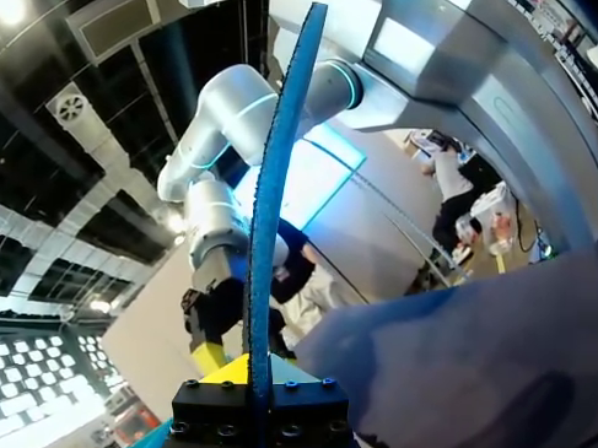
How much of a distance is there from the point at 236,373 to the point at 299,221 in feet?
6.189

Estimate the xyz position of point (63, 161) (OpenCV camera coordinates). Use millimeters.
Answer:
(-4107, -1329, 3130)

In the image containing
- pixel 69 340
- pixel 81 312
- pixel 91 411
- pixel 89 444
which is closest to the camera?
pixel 89 444

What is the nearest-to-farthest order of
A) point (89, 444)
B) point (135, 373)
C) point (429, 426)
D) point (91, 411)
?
point (429, 426) < point (135, 373) < point (89, 444) < point (91, 411)

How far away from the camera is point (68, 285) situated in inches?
177.29

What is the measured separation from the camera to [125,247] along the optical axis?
552.7 cm

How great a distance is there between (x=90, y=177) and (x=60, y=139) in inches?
40.99

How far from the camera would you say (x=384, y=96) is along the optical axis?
48.1 cm

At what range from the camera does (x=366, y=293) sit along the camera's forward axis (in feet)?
7.261

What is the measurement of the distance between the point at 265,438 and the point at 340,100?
1.790 feet

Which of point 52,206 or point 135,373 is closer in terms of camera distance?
point 135,373

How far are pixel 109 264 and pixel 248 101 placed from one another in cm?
673.1

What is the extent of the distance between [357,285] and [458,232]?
1069 mm

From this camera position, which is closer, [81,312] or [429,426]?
[429,426]

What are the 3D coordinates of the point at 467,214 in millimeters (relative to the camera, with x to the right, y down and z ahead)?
(1565, -140, 2044)

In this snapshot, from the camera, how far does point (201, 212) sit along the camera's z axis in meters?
0.374

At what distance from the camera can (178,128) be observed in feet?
16.030

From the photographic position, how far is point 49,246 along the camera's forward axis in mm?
3356

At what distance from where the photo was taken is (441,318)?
0.334 metres

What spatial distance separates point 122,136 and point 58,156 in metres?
1.343

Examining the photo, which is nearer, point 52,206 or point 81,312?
point 52,206

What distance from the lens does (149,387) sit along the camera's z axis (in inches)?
73.26

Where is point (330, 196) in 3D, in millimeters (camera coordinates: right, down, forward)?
(238, -202, 1916)
